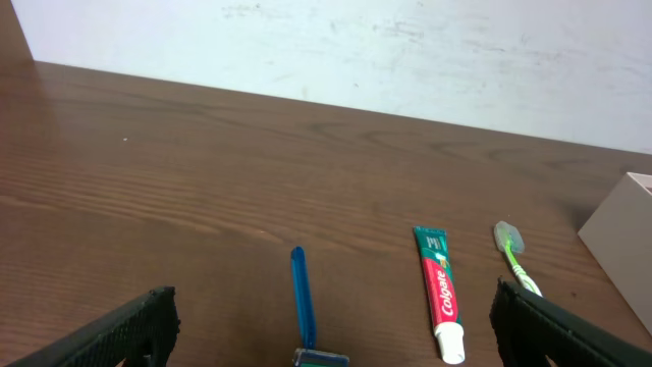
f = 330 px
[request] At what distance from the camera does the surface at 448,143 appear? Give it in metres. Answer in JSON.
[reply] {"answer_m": 0.541}
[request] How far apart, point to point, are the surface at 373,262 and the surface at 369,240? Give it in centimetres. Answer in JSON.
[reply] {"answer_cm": 2.9}
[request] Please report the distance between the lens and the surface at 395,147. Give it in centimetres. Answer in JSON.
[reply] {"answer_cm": 50.7}
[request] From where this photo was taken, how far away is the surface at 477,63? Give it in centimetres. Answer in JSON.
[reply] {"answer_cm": 53.8}
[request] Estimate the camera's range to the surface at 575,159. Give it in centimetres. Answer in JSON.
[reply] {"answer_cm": 56.1}
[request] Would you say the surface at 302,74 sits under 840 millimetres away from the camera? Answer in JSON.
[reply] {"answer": true}
